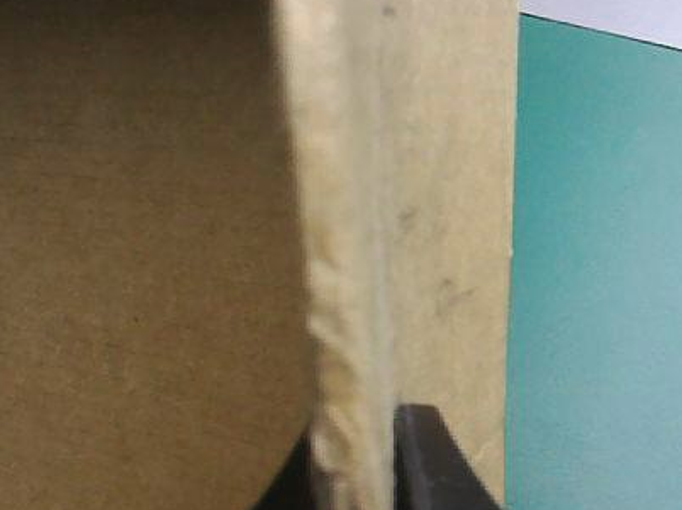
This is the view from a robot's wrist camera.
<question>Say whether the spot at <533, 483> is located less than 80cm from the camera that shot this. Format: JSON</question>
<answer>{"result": true}</answer>
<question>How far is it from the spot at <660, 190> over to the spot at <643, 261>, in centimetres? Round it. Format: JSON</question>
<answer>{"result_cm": 5}</answer>
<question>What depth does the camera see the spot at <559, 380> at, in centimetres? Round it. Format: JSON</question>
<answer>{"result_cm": 45}</answer>
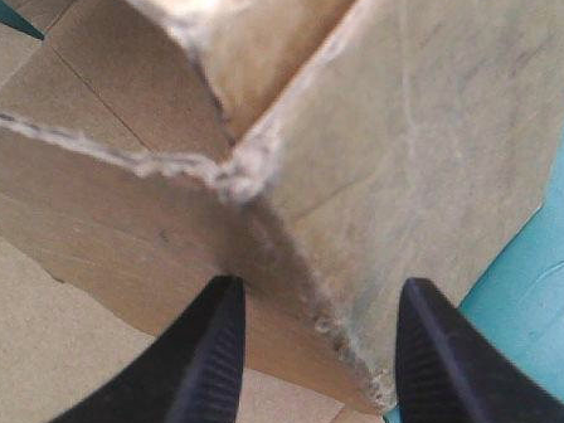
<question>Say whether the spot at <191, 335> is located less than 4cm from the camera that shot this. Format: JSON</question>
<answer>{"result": false}</answer>
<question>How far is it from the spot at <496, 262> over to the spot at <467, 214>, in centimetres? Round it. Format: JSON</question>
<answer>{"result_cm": 8}</answer>
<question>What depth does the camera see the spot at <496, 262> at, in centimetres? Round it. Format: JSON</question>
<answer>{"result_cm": 24}</answer>
